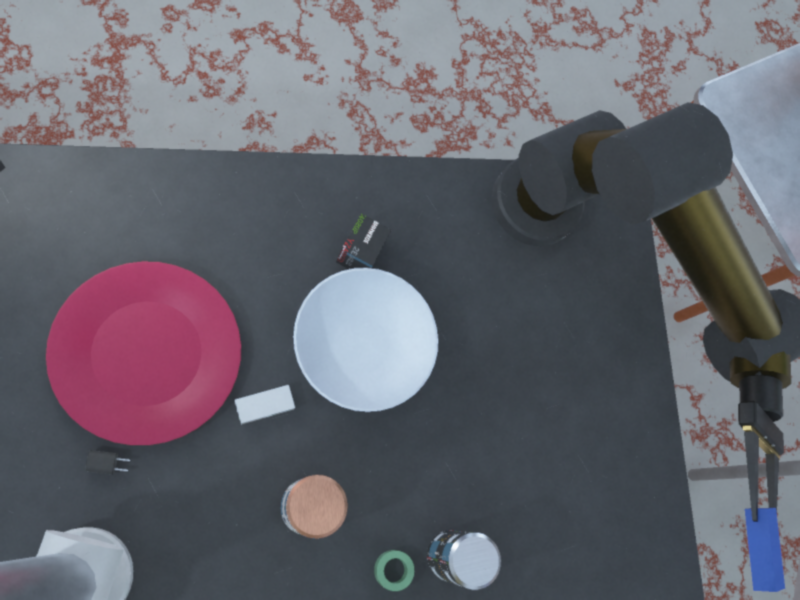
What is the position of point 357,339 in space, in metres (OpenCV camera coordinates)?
(-0.060, 0.056, 1.136)

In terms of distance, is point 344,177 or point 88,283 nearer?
point 88,283

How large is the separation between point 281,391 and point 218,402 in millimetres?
84

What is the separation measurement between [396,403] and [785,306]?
0.583 meters

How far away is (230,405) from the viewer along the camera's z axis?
108.1 cm

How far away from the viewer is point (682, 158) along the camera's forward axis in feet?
2.922

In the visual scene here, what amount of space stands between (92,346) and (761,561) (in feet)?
3.006

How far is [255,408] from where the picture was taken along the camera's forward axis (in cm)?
106.9

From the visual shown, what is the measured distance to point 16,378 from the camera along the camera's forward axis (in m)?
1.034

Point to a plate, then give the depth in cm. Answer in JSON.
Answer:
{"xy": [143, 353], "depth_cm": 107.1}

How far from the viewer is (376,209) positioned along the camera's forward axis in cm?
119.5

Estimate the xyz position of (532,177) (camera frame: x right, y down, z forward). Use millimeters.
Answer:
(182, -169, 1105)

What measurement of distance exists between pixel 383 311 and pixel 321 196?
19.5 cm

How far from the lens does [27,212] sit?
42.86 inches

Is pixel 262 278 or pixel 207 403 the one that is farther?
pixel 262 278

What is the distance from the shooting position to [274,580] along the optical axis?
1.039 meters

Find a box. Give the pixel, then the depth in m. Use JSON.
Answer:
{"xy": [363, 244], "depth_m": 1.109}

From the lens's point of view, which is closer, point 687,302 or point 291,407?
point 291,407

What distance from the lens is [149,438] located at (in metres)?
1.033
